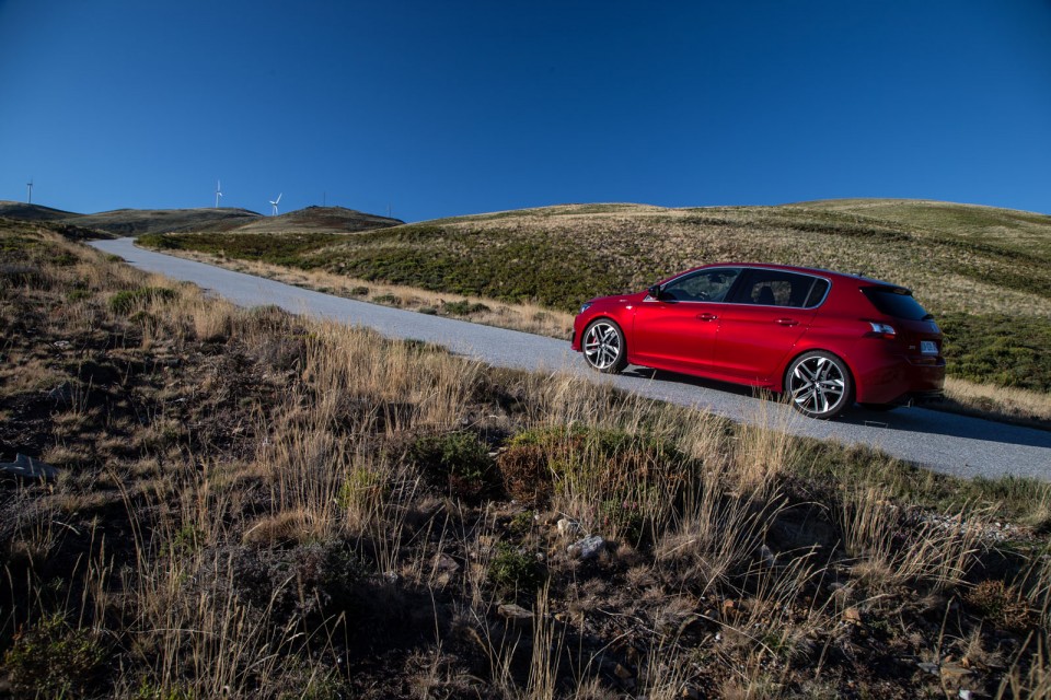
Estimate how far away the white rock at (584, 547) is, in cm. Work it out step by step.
Edges: (569, 554), (604, 539)
Real size: about 22.3 cm
Size in the image = sqrt((604 - 569)^2 + (554 - 539)^2) = 38 px
Focal length: about 550 px
Depth = focal length * real size / size in the image = 550 * 22.3 / 38 = 322.8 cm
